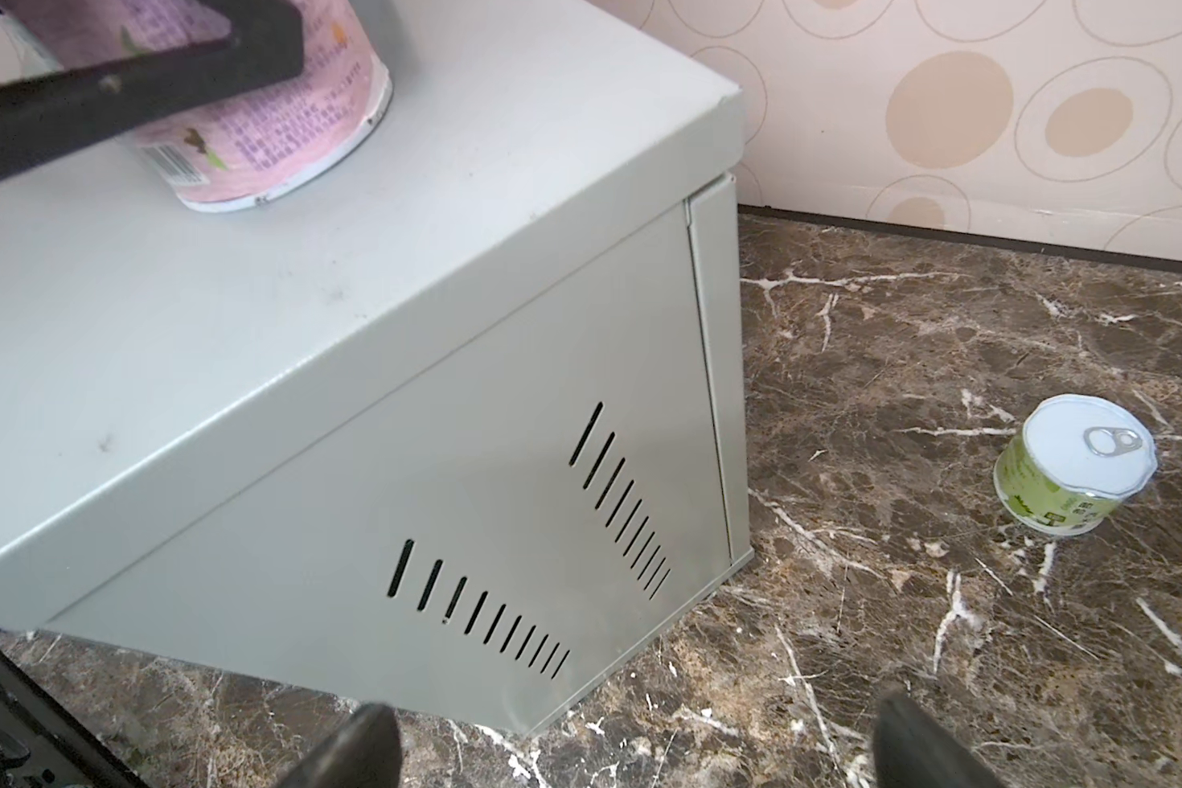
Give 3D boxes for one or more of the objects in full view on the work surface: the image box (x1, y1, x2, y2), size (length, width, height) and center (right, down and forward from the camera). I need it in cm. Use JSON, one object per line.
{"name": "green tin can", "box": [993, 394, 1157, 536], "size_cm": [8.3, 7.1, 6.1], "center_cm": [33.7, 5.3, 36.1]}

